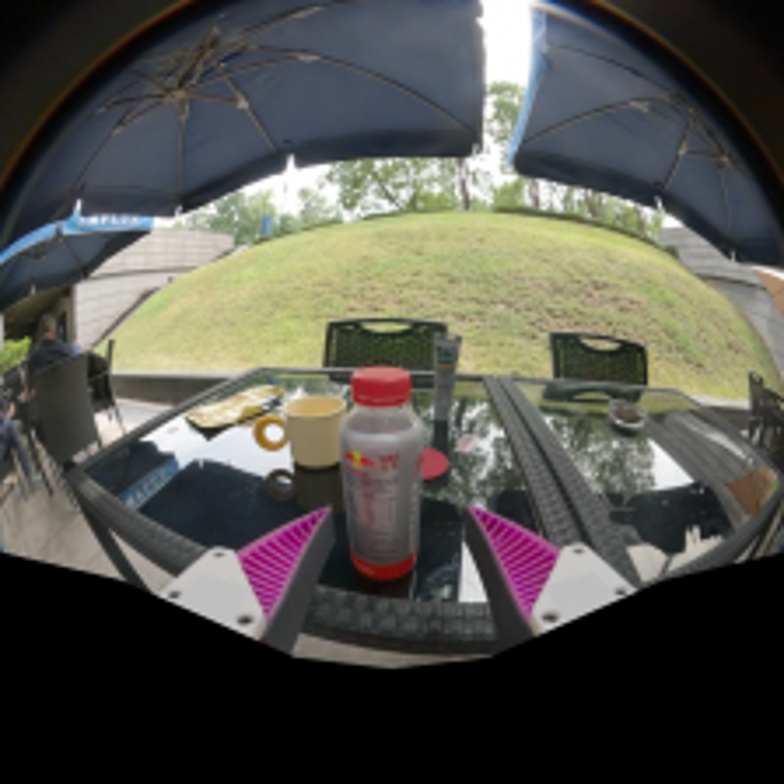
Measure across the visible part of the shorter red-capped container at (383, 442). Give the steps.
True size ≈ 5.5 cm
Opposite edges: (344, 474), (421, 474)
Size in pixels = 421 − 344 = 77 px
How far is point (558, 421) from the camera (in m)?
0.56
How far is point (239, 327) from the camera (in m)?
3.73
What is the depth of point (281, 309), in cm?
378.0
